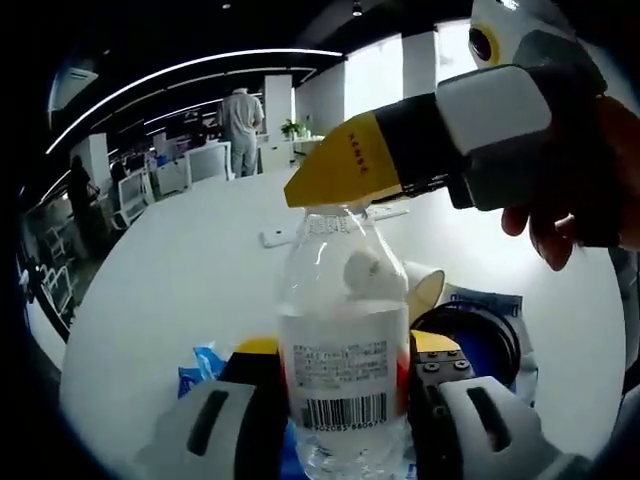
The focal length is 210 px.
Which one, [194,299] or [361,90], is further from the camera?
[361,90]

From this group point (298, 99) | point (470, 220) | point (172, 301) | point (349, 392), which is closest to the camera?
point (349, 392)

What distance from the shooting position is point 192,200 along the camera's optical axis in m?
0.554

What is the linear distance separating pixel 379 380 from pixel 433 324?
123 millimetres

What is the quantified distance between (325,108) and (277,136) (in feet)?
4.632

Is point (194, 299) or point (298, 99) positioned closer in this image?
point (194, 299)

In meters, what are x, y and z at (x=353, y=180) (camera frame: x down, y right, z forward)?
(-0.021, 0.004, 0.065)

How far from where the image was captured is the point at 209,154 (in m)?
1.467

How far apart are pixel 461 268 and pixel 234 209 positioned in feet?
1.562

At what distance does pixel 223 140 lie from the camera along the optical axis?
1935 millimetres

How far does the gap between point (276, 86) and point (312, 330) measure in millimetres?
6053

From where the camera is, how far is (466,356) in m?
0.140

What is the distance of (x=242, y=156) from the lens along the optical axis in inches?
85.37

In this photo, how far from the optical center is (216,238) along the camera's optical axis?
0.338 m

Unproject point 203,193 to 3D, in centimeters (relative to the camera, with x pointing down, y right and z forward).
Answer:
(-18.3, -47.8, 61.2)

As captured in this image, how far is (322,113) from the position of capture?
449.5cm

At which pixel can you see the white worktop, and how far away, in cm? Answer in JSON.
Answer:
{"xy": [180, 270], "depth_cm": 25.6}

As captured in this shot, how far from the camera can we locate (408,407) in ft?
0.228
